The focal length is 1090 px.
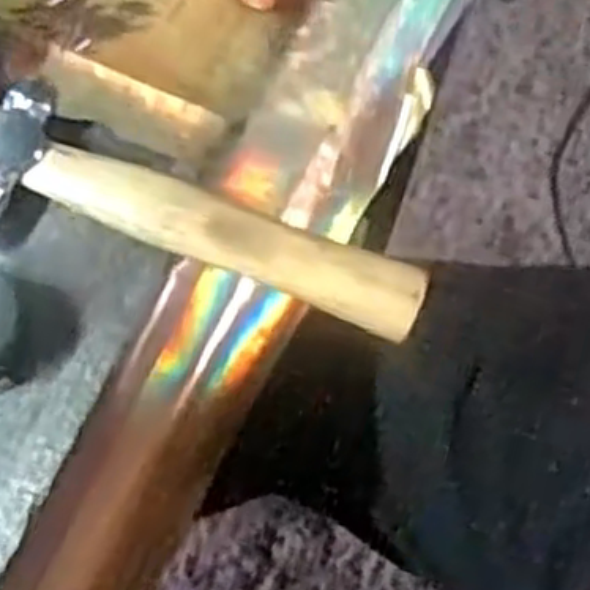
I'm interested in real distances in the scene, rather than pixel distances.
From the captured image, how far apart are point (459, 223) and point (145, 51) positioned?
63.3 cm

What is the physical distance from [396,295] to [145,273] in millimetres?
80

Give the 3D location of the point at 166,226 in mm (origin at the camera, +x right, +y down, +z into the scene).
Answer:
(-40, -21, 340)

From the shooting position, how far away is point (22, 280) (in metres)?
0.342

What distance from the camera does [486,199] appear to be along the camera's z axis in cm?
105.7

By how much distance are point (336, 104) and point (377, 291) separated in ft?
0.488

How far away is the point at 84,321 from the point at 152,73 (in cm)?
14.6

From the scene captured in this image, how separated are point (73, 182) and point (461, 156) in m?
0.776

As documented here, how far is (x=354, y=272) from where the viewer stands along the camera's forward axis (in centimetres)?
33.8

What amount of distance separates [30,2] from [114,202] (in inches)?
6.38

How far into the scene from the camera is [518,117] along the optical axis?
1099 mm

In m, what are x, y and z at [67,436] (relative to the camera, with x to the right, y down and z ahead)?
(-0.069, 0.043, 0.323)

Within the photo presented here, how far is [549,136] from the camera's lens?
109.8 cm

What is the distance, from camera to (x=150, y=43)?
0.454 metres

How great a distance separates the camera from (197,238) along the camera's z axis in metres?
0.339

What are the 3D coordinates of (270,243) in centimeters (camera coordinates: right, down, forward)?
(-0.8, -1.6, 33.9)

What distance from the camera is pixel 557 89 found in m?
1.111

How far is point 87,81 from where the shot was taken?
0.443 metres
